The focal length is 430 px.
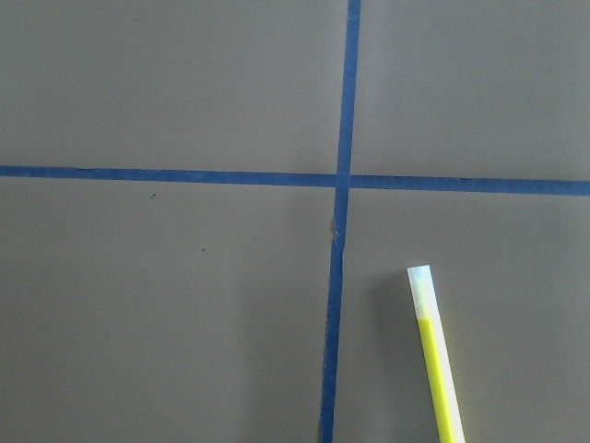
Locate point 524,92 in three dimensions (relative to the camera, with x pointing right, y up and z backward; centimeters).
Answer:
(16.3, 9.1, -30.5)

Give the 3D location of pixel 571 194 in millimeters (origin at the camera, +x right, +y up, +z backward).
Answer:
(189, 18, -293)

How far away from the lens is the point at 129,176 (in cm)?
36.5

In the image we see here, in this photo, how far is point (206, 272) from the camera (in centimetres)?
34.3

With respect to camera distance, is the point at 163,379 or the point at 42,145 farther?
the point at 42,145

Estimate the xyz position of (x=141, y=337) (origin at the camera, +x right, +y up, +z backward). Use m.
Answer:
(-0.127, -0.096, -0.350)

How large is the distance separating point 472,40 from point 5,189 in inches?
16.50

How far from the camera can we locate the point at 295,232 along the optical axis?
1.085ft

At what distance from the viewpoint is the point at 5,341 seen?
37.7cm

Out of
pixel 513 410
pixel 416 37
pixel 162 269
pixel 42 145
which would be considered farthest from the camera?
pixel 42 145

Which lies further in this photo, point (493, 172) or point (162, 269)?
point (162, 269)

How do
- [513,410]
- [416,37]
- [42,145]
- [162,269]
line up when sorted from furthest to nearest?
[42,145] → [162,269] → [416,37] → [513,410]

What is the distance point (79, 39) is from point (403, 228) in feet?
1.099

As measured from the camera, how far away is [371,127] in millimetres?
326

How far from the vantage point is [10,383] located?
37.2 cm

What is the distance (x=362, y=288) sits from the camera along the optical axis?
1.037ft

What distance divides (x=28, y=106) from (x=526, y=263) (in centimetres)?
44.2

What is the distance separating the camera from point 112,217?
0.366 meters

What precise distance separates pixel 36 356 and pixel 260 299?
209 millimetres

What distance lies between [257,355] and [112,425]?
5.43 inches

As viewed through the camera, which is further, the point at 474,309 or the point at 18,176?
the point at 18,176

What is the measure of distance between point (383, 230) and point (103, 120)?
261mm

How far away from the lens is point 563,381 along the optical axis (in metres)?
0.283
